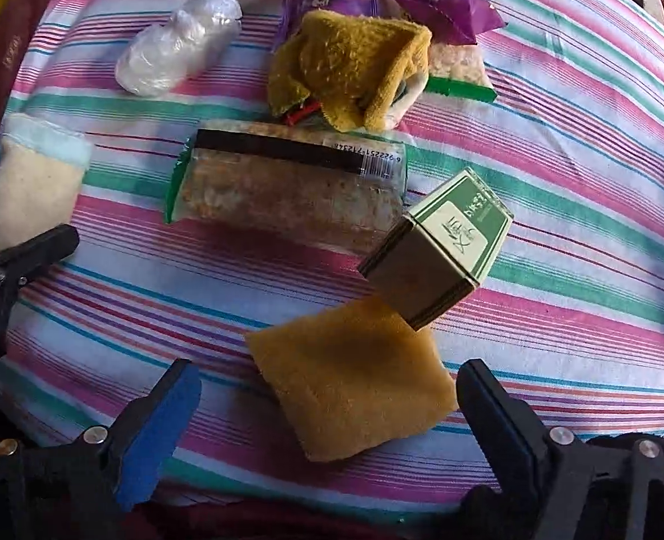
the point at column 478, row 396 depth from viewpoint (mm) = 91
tan sponge (x, y) = column 356, row 378
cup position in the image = Can't see any cup.
camera range to the point at column 326, row 299 (mm) = 154
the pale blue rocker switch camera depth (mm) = Can't see any pale blue rocker switch.
